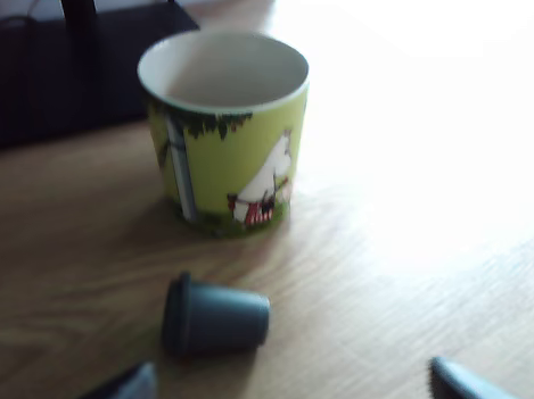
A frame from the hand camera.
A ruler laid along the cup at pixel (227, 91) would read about 108 mm.
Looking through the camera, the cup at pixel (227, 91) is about 291 mm away.
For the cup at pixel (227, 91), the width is 71 mm.
